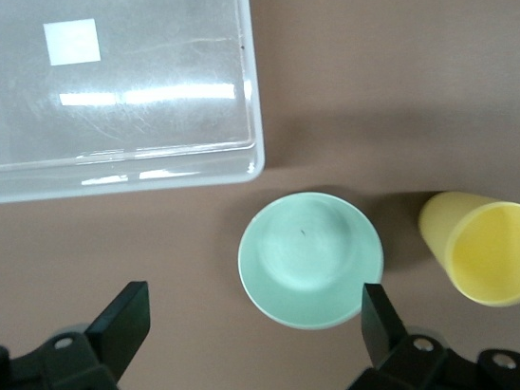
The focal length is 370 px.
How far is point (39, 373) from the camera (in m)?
0.097
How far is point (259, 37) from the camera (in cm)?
31.5
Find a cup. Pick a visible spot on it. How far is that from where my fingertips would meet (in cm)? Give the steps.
Where the fingertips would meet: pixel (255, 305), depth: about 16.4 cm
Cup: pixel (495, 248), depth: about 31.2 cm
Ahead = object depth - fingertip depth = 31.2 - 16.4 = 14.8 cm
Right of the fingertips: about 19.6 cm
Down from the fingertips: about 0.8 cm
Total distance = sqrt(ahead^2 + right^2 + down^2) = sqrt(14.8^2 + 19.6^2 + 0.8^2) = 24.6 cm
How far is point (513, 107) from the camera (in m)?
0.322
